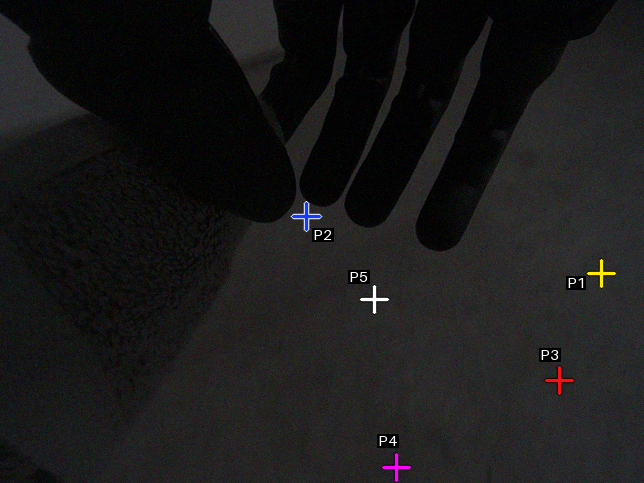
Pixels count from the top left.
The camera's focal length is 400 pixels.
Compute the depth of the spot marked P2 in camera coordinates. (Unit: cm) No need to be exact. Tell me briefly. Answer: 73 cm from the camera.
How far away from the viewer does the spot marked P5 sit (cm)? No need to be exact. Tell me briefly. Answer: It's 65 cm away.
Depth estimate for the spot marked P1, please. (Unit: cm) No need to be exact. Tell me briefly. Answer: That's 69 cm.
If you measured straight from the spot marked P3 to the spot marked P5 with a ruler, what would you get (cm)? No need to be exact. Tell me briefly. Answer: I'd say 30 cm.
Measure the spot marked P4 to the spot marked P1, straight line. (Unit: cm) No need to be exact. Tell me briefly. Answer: Roughly 49 cm.
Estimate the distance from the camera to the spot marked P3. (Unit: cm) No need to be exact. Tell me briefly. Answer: It's roughly 59 cm from the lens.
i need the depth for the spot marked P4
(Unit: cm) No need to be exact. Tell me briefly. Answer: Roughly 53 cm.
